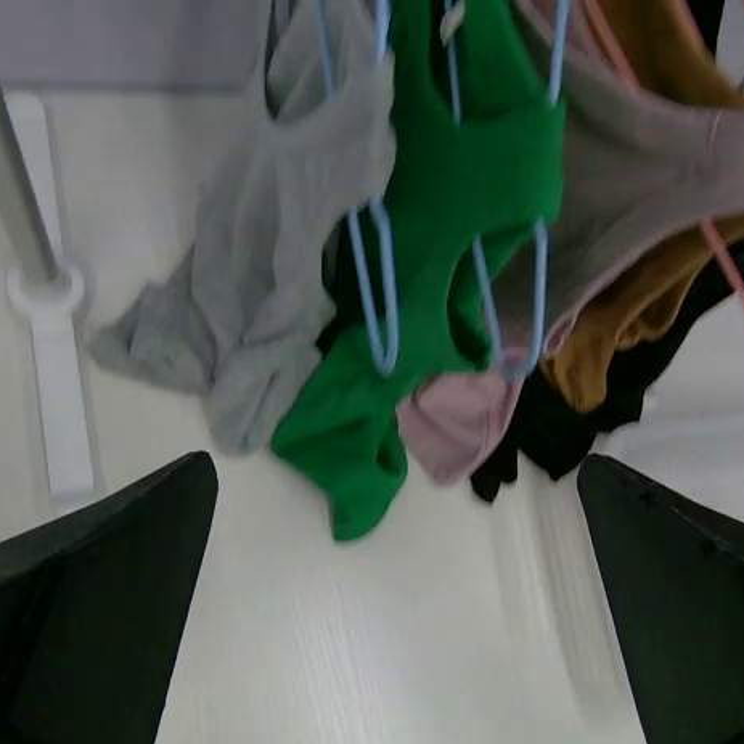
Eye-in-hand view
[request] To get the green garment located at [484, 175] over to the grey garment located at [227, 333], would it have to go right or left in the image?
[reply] left
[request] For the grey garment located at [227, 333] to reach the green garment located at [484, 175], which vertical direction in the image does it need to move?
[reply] up
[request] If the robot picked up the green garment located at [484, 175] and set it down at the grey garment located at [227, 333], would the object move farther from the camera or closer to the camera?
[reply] farther
